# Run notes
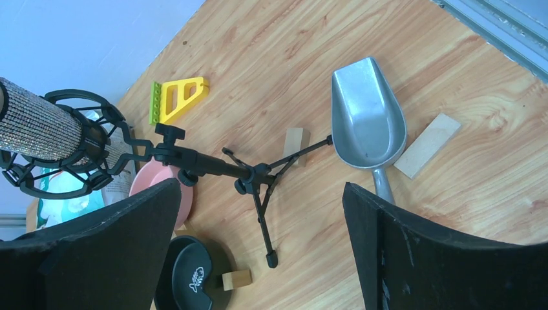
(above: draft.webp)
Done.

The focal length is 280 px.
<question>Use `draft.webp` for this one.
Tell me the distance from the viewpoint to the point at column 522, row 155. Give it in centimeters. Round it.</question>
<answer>26 cm.</answer>
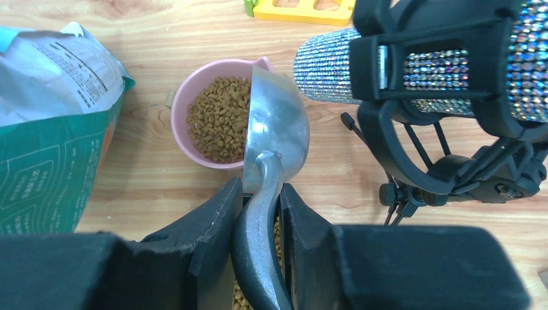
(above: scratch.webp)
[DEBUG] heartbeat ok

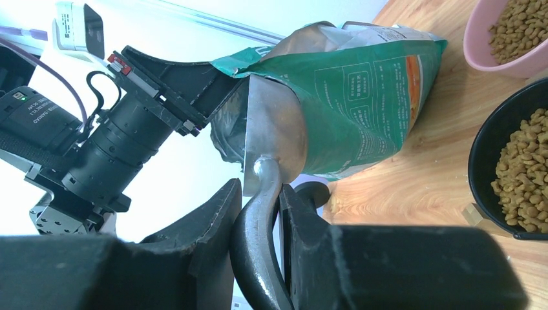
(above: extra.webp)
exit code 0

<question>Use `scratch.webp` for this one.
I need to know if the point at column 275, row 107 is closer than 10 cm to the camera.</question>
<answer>No.</answer>
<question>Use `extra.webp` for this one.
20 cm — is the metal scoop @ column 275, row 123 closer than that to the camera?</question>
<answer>Yes.</answer>
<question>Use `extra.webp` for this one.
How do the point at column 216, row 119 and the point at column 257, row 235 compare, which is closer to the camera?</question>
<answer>The point at column 257, row 235.</answer>
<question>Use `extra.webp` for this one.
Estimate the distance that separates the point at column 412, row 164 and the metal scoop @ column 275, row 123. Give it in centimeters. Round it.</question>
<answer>36 cm.</answer>
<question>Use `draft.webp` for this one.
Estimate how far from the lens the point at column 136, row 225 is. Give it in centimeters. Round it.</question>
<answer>10 cm.</answer>
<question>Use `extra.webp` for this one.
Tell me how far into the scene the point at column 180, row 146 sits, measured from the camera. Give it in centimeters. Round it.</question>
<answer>84 cm.</answer>
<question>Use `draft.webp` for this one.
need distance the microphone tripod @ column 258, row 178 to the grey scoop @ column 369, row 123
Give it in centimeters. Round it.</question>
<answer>15 cm.</answer>
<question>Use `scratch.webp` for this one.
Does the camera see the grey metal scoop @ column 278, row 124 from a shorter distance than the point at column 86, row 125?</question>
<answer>Yes.</answer>
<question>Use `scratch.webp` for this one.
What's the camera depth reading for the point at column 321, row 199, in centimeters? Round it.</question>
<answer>33 cm.</answer>
